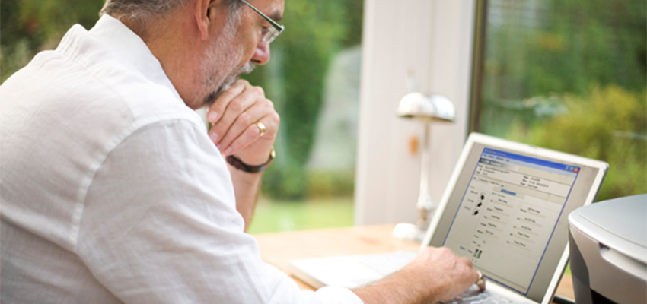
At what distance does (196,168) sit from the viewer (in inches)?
24.2

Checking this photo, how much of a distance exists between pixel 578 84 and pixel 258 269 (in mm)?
1333

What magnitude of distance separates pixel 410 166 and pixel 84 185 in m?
1.61

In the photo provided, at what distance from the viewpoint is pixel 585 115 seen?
5.25 feet

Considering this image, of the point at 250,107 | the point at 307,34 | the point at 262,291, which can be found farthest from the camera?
the point at 307,34

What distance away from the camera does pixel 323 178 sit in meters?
2.10

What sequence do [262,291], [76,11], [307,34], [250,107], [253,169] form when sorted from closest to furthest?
[262,291], [250,107], [253,169], [76,11], [307,34]

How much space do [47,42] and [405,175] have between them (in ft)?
4.29

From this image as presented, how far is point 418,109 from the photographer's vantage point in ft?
5.10

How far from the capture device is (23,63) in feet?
5.08

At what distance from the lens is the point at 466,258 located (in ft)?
3.47

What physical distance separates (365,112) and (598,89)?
0.79 m

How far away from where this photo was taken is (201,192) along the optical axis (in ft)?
2.01

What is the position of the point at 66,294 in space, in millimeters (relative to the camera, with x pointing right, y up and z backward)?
(-304, -169, -628)

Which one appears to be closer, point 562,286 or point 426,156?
point 562,286

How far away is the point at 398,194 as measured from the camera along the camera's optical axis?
81.3 inches

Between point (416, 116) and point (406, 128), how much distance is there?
43 cm

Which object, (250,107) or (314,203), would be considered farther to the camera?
(314,203)

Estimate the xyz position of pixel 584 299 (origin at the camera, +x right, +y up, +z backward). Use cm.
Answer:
(36, -20, -72)

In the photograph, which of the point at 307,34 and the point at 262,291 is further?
the point at 307,34

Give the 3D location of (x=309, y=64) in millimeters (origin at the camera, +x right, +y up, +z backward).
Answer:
(-53, 329, -1984)

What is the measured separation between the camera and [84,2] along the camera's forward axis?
62.3 inches

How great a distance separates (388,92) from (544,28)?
578 millimetres
